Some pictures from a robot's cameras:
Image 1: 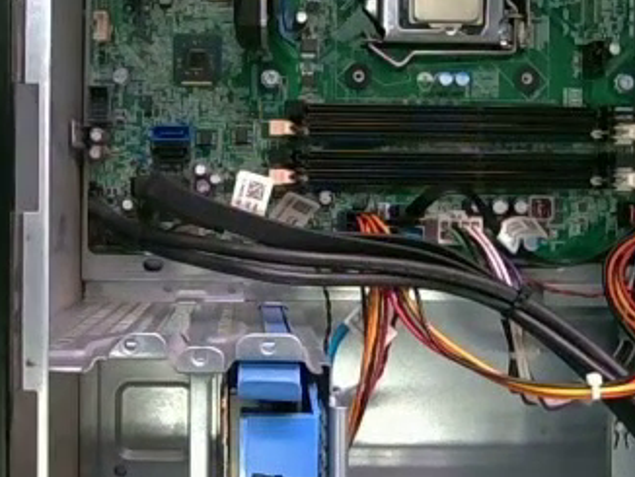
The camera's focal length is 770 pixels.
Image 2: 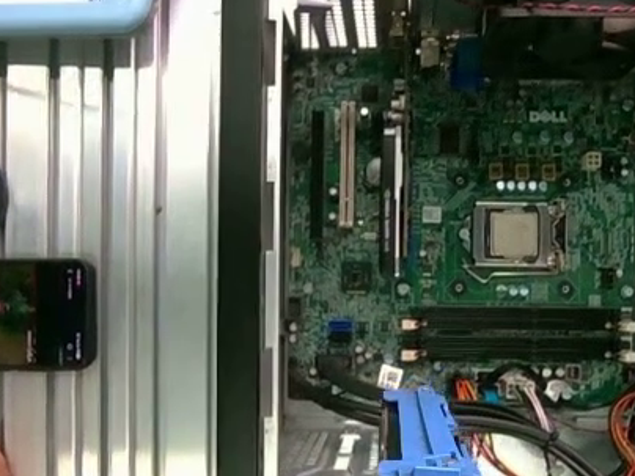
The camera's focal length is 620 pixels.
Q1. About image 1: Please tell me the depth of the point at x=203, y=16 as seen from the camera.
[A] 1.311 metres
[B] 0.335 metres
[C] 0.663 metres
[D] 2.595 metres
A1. B

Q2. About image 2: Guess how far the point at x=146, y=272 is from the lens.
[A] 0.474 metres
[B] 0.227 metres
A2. A

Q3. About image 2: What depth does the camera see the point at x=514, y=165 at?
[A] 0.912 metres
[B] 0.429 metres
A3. B

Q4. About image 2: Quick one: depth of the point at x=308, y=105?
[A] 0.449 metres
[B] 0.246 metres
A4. A

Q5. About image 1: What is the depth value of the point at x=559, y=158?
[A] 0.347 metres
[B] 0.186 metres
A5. A

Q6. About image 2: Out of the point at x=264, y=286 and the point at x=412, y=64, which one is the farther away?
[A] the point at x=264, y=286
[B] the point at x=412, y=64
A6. B

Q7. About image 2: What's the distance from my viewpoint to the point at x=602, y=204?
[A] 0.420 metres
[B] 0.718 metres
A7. A

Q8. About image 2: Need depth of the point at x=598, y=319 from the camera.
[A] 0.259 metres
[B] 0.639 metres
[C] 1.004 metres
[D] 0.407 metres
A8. D

